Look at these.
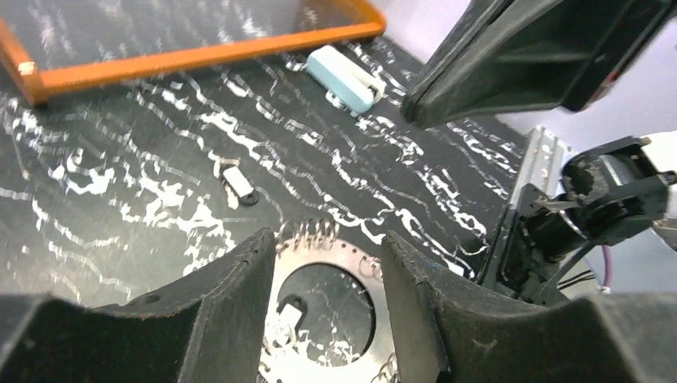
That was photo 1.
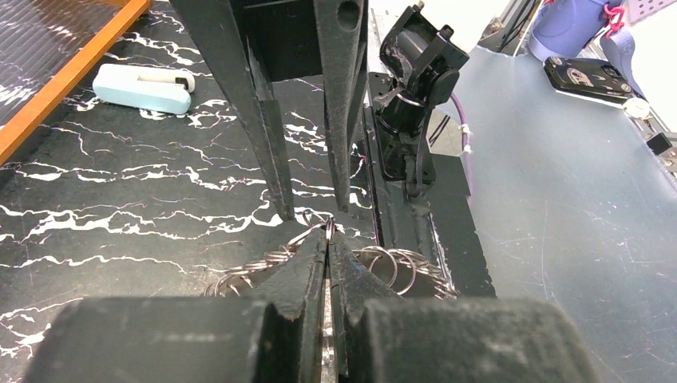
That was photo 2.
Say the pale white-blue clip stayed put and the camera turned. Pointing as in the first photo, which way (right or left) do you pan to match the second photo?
right
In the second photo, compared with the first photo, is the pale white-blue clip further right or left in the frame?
left
